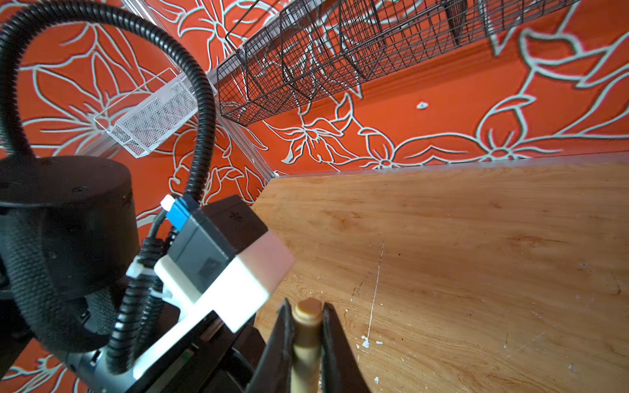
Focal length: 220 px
- Is point (139,48) at a shallower depth than the tan cap at (308,310)? (Y/N)
- N
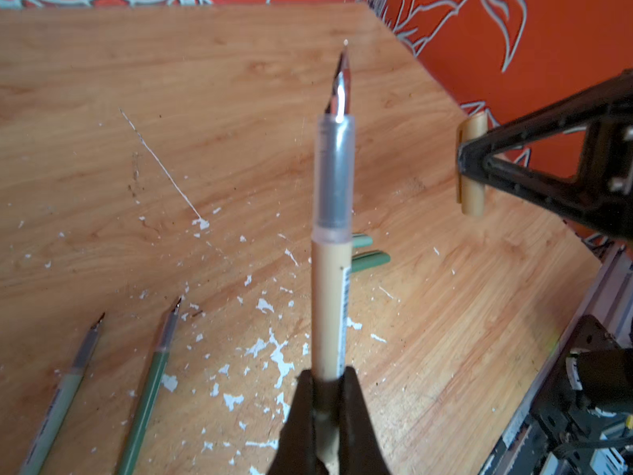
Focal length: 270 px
- Is the tan pen at (332,297) at a shallower depth than point (399,289)? (Y/N)
- Y
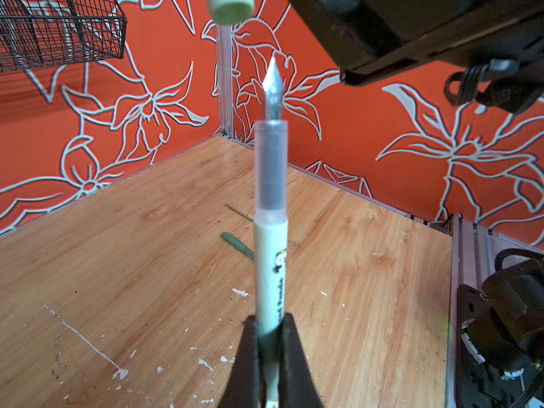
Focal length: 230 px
- Is the pale green pen at (270,248) at a shallower depth than point (310,230)? (Y/N)
- Y
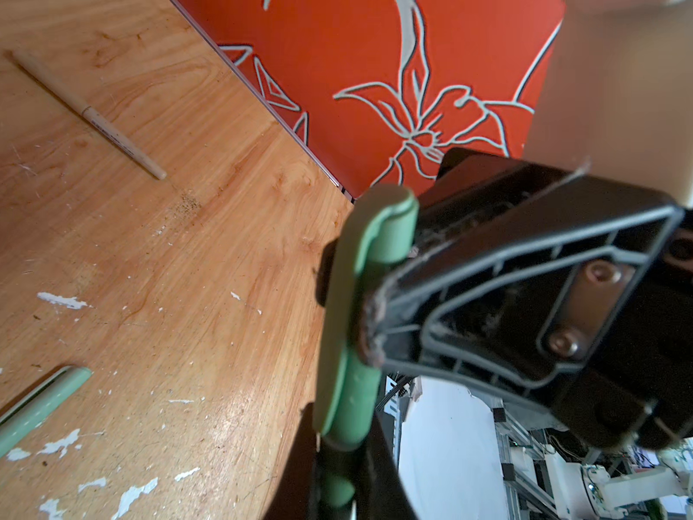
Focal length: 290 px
- Is point (540,460) at a shallower depth than the green cap at (364,270)? (Y/N)
- N
